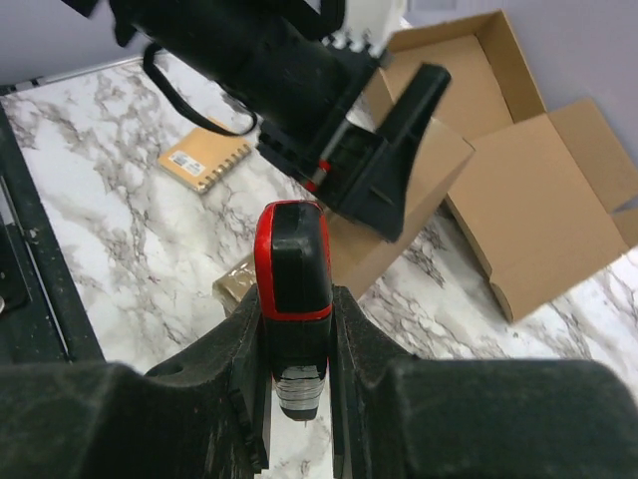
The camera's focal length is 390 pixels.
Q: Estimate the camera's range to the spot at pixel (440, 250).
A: 0.523 m
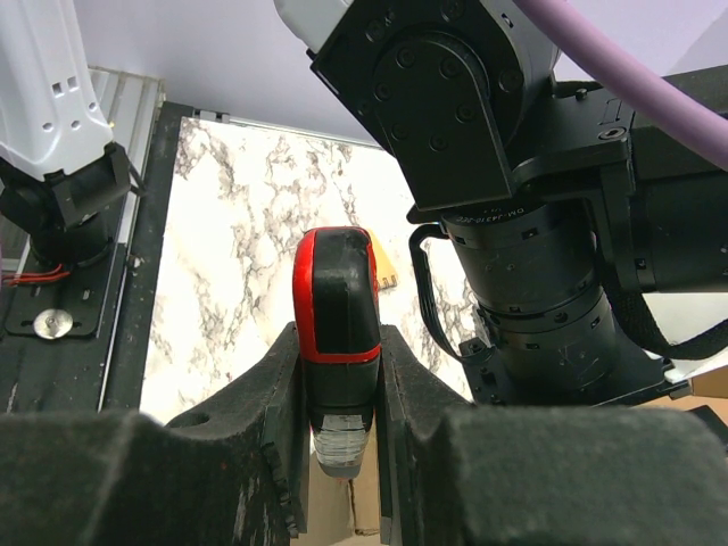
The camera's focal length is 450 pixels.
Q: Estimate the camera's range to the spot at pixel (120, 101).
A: 0.567 m
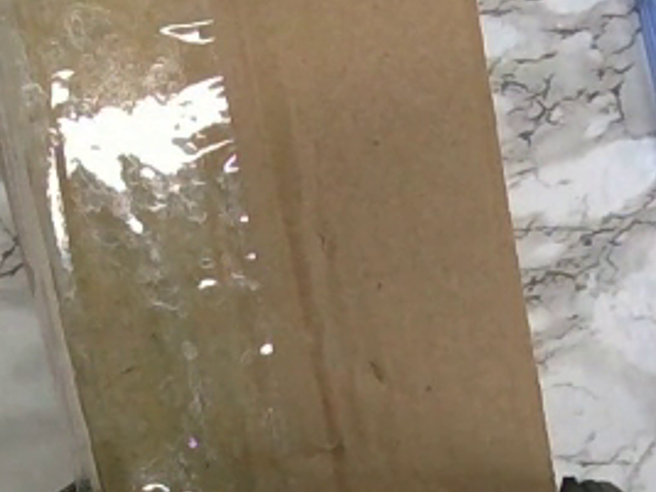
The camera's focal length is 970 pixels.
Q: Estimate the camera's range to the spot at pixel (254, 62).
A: 0.117 m
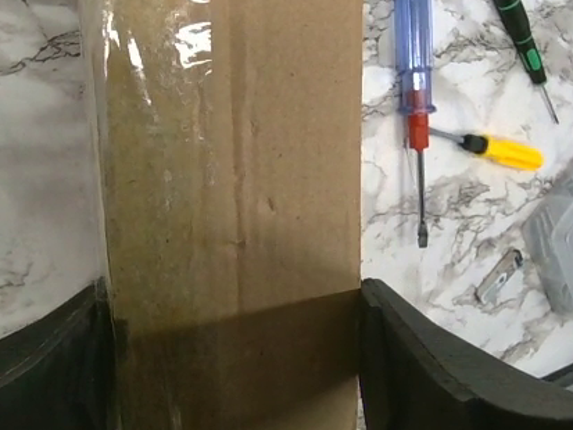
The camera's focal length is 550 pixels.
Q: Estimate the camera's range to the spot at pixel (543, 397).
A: 0.070 m
